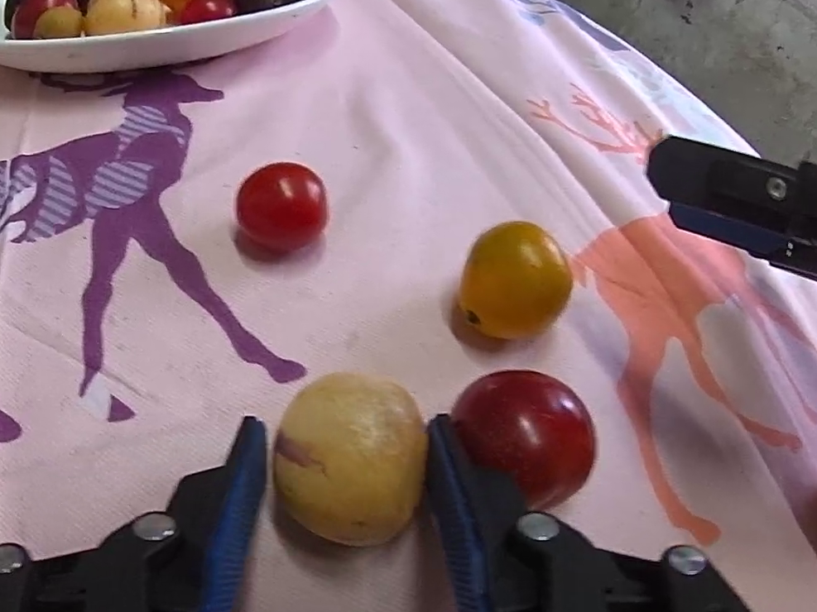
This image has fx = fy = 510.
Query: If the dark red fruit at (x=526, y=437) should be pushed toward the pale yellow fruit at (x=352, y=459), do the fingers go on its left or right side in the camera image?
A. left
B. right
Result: B
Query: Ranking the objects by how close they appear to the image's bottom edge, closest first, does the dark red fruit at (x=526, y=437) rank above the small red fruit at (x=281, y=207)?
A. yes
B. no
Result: A
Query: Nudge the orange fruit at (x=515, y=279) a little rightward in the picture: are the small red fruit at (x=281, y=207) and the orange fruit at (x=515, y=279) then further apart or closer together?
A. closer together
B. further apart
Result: B
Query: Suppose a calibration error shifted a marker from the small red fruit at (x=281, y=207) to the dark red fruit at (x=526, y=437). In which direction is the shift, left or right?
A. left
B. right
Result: B
